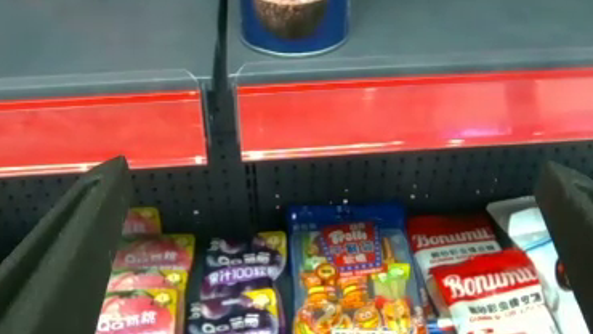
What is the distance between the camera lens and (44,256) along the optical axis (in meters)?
0.09

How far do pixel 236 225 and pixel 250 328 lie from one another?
185mm

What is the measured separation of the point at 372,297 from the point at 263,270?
0.482ft

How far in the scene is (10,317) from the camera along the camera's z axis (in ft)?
0.26

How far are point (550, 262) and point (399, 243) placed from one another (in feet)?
0.61

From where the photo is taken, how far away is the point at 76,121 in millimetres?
275

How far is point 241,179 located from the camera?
2.320 ft

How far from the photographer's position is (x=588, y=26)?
1.026 feet

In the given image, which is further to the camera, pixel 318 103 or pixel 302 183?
pixel 302 183

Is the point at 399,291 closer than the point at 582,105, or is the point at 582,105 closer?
the point at 582,105

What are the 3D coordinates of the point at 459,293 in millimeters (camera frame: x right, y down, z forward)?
(198, 153, 617)

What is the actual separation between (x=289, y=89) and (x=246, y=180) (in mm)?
444

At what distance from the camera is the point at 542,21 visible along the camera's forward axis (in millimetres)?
320

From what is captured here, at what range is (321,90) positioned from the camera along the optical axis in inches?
10.89

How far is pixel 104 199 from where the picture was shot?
10.7 cm

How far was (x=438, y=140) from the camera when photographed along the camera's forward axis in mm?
289

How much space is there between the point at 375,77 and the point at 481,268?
44.5 centimetres

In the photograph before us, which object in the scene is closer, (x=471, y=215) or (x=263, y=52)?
(x=263, y=52)

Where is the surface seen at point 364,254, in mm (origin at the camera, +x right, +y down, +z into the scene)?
(90, 115, 668)

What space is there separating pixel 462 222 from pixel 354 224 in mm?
165

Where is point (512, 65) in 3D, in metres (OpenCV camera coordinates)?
(0.116, -0.054, 0.280)
